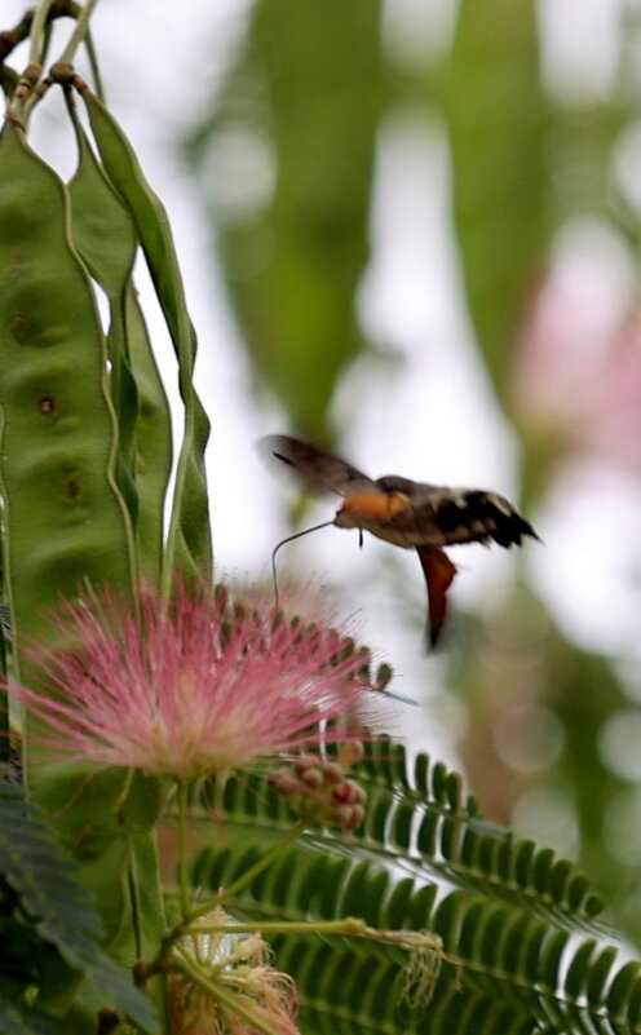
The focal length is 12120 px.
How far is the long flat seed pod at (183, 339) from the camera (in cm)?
214.3
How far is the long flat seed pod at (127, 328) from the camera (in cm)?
214.5
